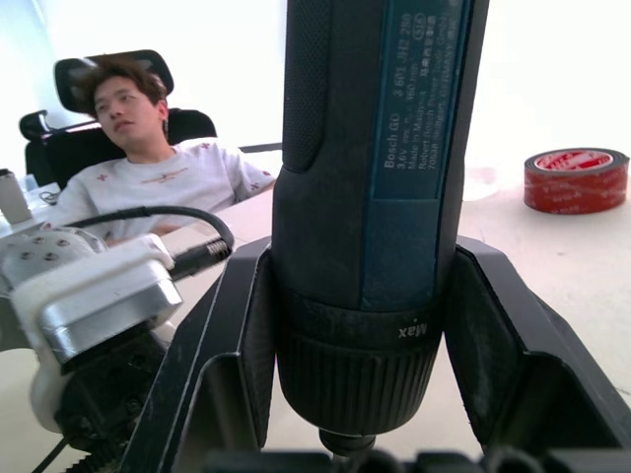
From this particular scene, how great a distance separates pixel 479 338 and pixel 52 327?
0.109 metres

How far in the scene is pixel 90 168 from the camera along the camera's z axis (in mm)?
1004

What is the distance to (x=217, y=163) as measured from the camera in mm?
1055

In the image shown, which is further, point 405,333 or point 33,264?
point 33,264

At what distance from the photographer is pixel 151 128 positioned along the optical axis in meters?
1.001

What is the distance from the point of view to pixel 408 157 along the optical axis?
0.206ft

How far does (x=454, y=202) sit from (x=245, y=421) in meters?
0.052

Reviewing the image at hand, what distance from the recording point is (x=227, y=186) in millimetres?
1052

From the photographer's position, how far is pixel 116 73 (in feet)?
3.163

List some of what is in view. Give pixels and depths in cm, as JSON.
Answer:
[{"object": "electric screwdriver", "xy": [375, 198], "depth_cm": 6.5}]

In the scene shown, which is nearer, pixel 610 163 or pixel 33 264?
pixel 33 264

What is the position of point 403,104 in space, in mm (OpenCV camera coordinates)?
(14, -20, 60)

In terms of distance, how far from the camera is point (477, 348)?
0.068m

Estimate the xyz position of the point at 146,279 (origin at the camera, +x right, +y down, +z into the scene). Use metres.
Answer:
(-0.050, 0.014, 0.114)

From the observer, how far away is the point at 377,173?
2.50 inches

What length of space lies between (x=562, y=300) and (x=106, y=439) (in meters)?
0.352

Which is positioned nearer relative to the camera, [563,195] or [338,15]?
[338,15]
